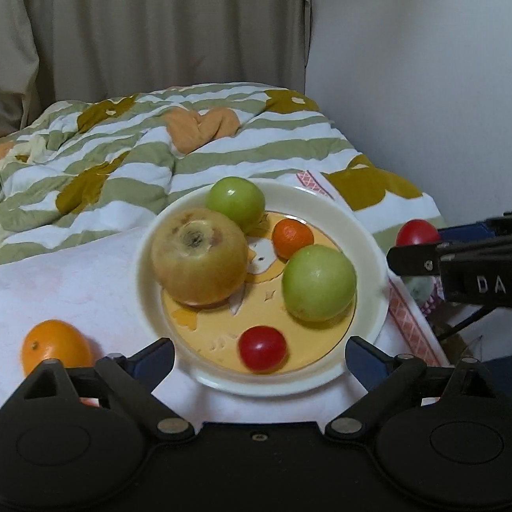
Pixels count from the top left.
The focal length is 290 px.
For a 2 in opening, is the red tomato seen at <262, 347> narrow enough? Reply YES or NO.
YES
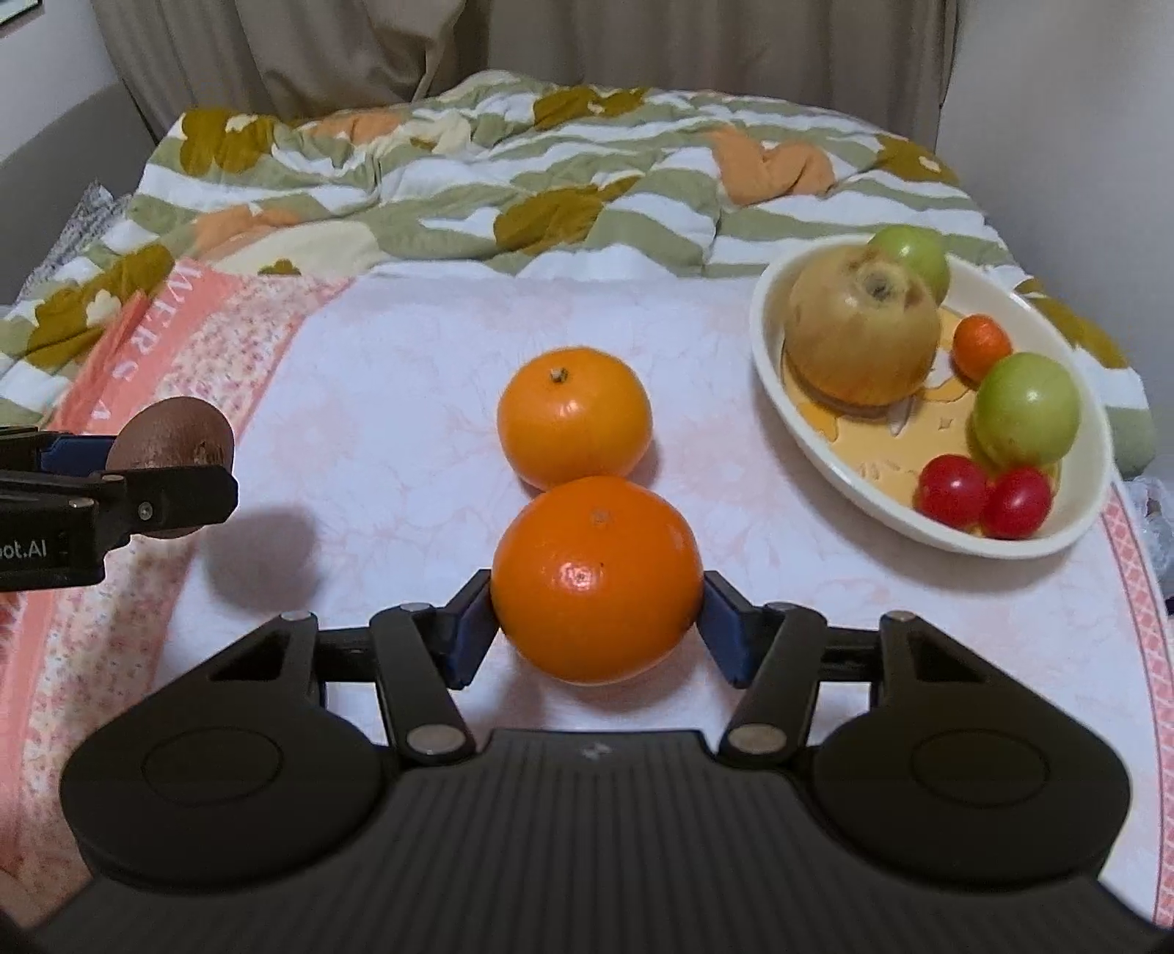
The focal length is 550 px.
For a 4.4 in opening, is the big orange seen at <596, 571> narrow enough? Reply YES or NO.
YES
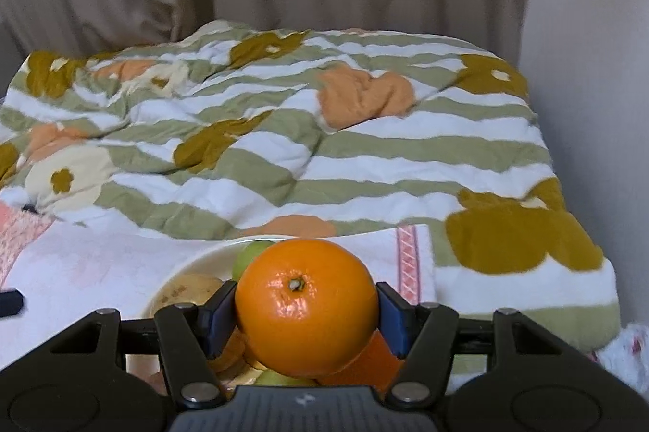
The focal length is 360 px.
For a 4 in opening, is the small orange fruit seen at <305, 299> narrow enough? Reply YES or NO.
YES
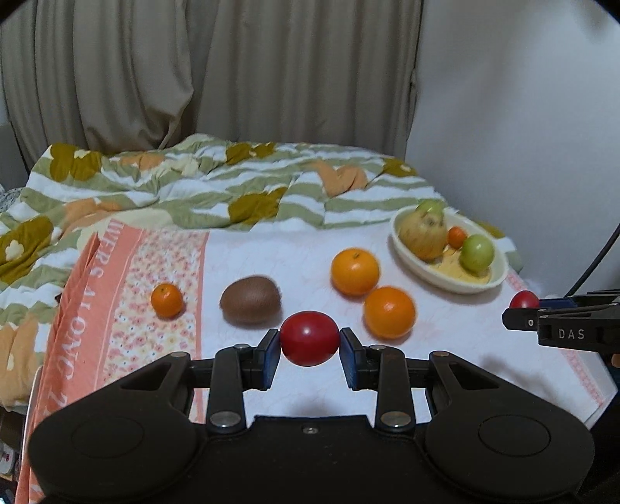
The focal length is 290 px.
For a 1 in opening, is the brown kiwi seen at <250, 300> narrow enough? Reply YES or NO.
NO
